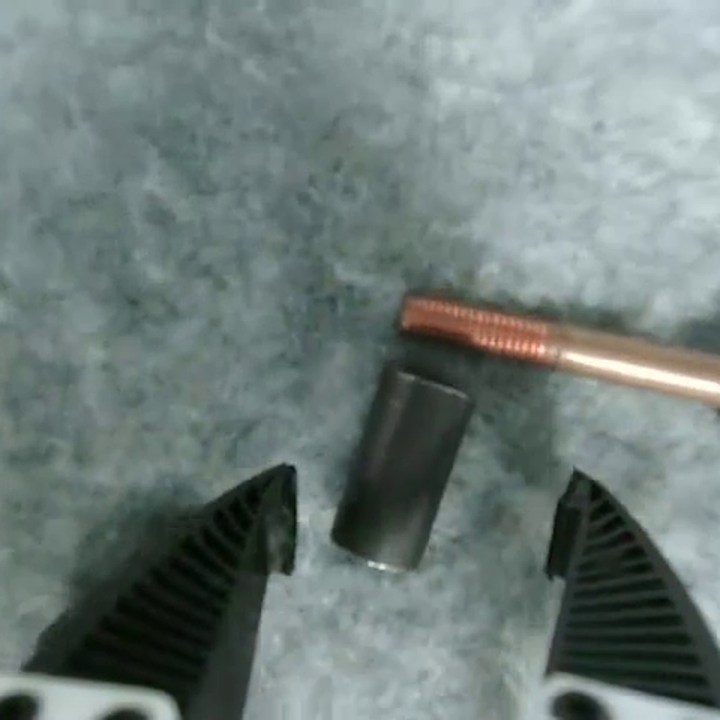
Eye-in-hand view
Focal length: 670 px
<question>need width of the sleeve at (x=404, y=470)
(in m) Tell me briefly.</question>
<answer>In reality, the sleeve at (x=404, y=470) is 0.018 meters wide.</answer>
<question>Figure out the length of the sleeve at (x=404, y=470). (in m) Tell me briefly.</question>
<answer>Physically, the sleeve at (x=404, y=470) is about 0.035 meters in length.</answer>
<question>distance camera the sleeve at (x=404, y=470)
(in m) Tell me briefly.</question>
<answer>Seen from the camera, the sleeve at (x=404, y=470) lies at a depth of 0.123 meters.</answer>
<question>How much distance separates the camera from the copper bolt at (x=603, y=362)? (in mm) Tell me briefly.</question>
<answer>Measured from the camera, the copper bolt at (x=603, y=362) is 124 millimeters away.</answer>
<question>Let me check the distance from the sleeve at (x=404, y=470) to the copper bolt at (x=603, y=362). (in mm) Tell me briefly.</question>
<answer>The distance of the sleeve at (x=404, y=470) from the copper bolt at (x=603, y=362) is about 42 millimeters.</answer>
